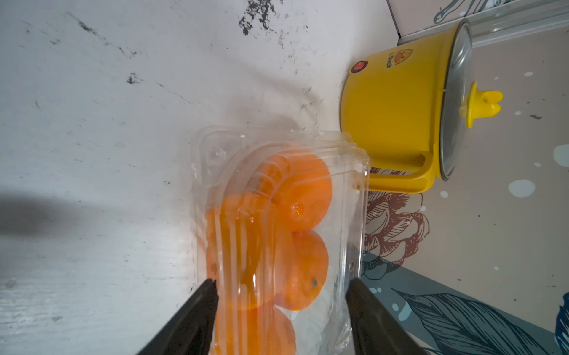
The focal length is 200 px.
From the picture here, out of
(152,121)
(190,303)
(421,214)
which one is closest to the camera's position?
(190,303)

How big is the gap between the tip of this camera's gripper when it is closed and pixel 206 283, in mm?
36

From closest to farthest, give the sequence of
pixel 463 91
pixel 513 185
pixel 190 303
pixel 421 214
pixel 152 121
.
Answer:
pixel 190 303 → pixel 152 121 → pixel 463 91 → pixel 513 185 → pixel 421 214

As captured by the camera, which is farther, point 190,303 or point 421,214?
point 421,214

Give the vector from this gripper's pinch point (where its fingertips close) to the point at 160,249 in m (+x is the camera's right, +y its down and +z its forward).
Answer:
(-0.092, 0.001, 0.053)

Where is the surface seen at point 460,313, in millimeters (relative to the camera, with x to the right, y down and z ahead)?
(246, 178, 274)

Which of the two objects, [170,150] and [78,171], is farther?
[170,150]

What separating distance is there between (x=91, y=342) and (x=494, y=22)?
64.0 cm

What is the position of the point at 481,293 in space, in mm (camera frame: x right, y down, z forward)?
(265, 148, 266)

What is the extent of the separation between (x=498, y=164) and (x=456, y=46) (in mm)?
205

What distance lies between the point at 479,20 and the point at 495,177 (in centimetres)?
27.3

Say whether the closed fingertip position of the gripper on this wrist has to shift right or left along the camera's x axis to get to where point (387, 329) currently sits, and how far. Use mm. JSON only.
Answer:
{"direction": "right", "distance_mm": 33}

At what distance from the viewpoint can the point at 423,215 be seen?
1.118ft

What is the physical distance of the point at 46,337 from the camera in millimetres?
113

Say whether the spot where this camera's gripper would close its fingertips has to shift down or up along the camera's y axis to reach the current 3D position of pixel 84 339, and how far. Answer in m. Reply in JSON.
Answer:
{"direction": "down", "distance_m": 0.045}

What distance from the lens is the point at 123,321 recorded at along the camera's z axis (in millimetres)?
138

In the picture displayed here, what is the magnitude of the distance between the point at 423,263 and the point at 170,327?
1.240 ft

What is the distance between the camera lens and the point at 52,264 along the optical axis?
111 millimetres

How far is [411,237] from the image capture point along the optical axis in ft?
1.127

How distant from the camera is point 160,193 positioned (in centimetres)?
14.4

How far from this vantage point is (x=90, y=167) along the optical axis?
0.117 m

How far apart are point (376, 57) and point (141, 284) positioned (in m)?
0.334

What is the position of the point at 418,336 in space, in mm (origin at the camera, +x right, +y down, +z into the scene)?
(204, 228, 300)

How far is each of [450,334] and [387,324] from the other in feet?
1.082

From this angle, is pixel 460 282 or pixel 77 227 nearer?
pixel 77 227

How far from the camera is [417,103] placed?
0.675 ft

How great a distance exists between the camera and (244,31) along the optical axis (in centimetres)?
17.3
